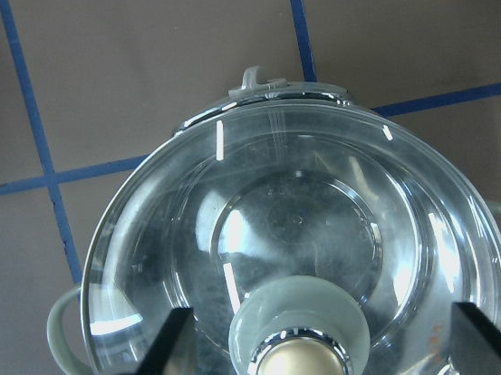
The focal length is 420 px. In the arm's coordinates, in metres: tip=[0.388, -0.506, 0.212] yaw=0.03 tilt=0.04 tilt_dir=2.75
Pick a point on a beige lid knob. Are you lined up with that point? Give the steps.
Beige lid knob: at (297, 356)
Going straight down, the gripper lands at: (312, 222)
Error right in the image ≈ -0.009 m
Error up in the image ≈ -0.026 m
Image right, in the arm's axes = (cos(yaw), sin(yaw)) = (cos(0.03), sin(0.03)) = (1.000, 0.030)
Image up, in the arm's axes = (-sin(yaw), cos(yaw)) = (-0.030, 1.000)
Move = error right × image right + error up × image up = -0.009 × (1.000, 0.030) + (-0.026) × (-0.030, 1.000) = (-0.008, -0.026) m
New position = tip + move = (0.388, -0.506) + (-0.008, -0.026) = (0.380, -0.532) m
Distance to move = √((-0.008)² + (-0.026)²) = 0.027 m
Lined up (within 0.02 m)? 0.027 ≥ 0.02, so no
